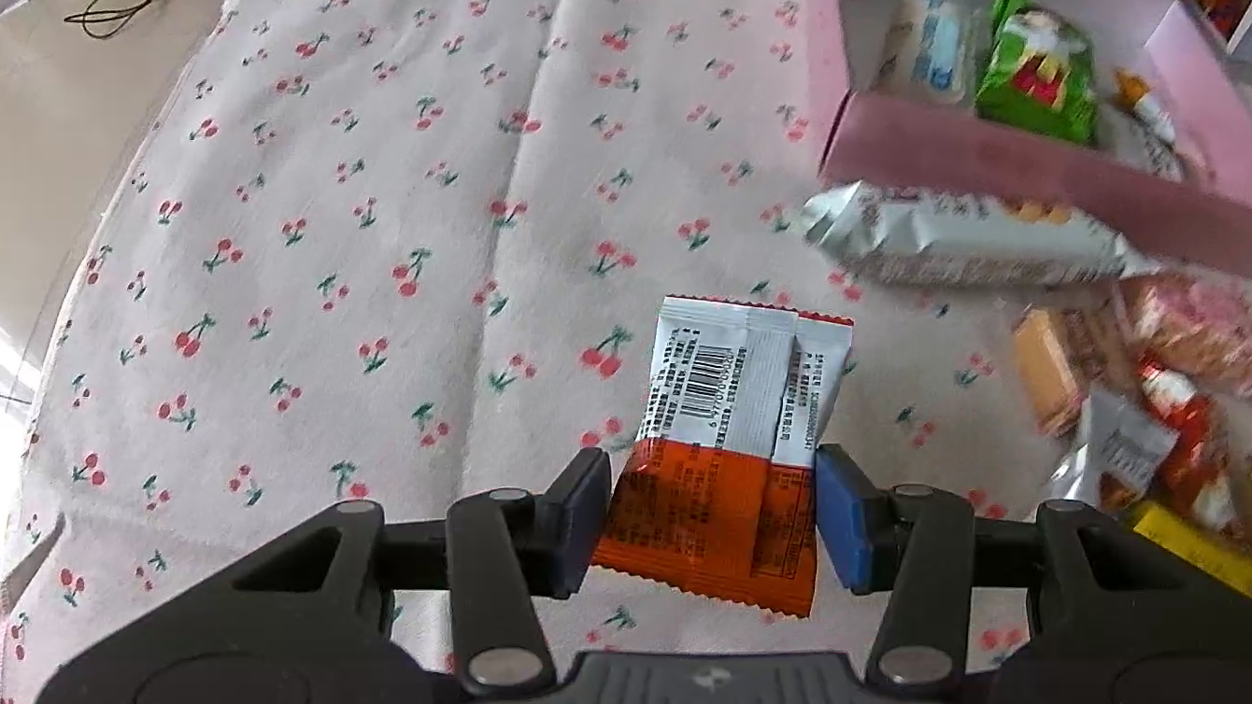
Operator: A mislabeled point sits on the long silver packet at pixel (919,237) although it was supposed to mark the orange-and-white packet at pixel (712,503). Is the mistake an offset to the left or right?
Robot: right
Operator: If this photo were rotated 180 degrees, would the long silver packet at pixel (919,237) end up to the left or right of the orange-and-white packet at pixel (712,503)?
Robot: left
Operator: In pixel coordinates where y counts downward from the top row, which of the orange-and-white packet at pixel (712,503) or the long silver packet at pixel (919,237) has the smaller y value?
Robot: the long silver packet
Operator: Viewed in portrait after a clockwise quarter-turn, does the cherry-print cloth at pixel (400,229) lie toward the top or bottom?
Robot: top
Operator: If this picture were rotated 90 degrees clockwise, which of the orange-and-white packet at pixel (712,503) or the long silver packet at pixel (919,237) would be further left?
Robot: the orange-and-white packet
